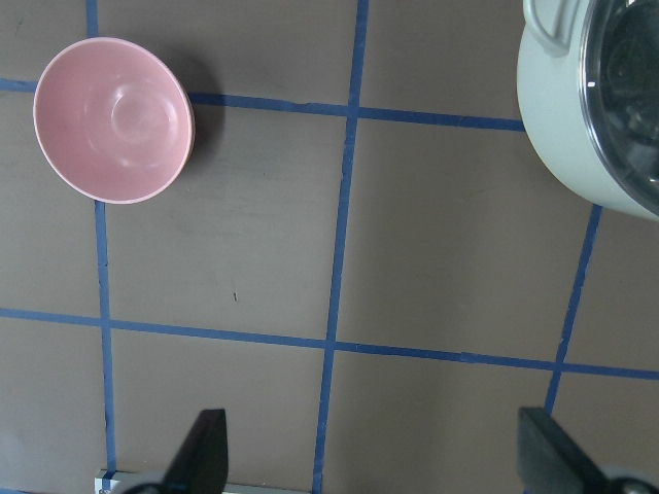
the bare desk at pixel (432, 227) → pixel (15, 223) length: 42.1 centimeters
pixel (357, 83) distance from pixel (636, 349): 38.9 centimeters
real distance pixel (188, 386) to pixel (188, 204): 20.5 centimeters
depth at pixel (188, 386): 52.6 centimeters
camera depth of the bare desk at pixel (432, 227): 46.5 centimeters
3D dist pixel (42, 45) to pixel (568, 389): 62.1 centimeters
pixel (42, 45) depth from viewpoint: 43.6 centimeters
